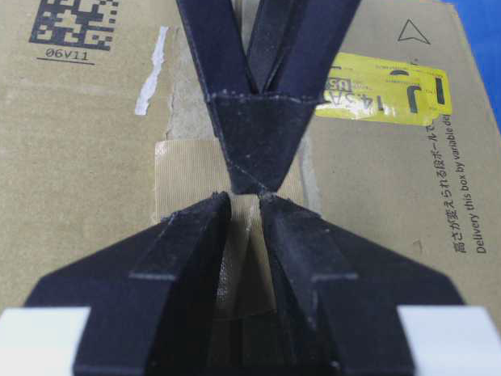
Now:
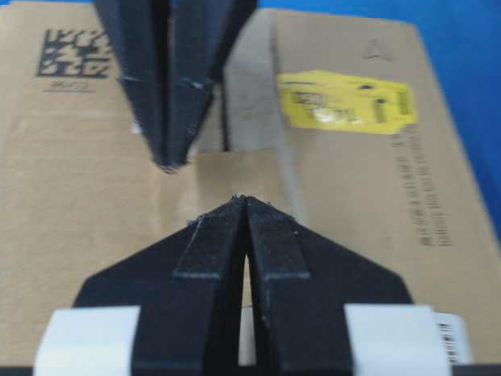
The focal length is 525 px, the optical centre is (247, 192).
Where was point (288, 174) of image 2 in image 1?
[307, 167]
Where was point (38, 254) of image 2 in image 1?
[19, 246]
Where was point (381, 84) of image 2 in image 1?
[416, 69]
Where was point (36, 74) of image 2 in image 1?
[29, 39]
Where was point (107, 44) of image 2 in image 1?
[113, 12]
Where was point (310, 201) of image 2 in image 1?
[331, 200]
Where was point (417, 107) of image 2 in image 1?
[455, 96]
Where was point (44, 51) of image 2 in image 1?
[41, 14]
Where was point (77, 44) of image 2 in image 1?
[79, 8]
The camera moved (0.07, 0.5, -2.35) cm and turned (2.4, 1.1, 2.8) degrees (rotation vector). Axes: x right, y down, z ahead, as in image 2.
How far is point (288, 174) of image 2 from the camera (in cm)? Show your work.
Same point in image 1: (307, 167)
Lens distortion: small
Without the rotation = (307, 167) rotated by (-2.4, -1.1, -2.8) degrees = (296, 186)
Parallax in y = 186 - 174 = 12 px
Pixels from centre = 186 - 192 = -6 px
Depth = (focal length * move down - pixels from centre * move ahead) / parallax = (525 * 0.5 - (-6) * (-2.35)) / 12 = (262.5 - 14.1) / 12 = 248.4 / 12 = 20.7 cm
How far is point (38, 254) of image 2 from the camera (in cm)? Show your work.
Same point in image 1: (19, 246)
Lens distortion: small
Without the rotation = (19, 246) rotated by (-2.4, -1.1, -2.8) degrees = (9, 280)
Parallax in x = 9 - 38 = -29 px
Pixels from centre = 9 - 247 = -238 px
Depth = (focal length * move right - pixels from centre * move ahead) / parallax = (525 * 0.07 - (-238) * (-2.35)) / (-29) = (36.75 - 559.3) / (-29) = -522.55 / (-29) = 18.0 cm
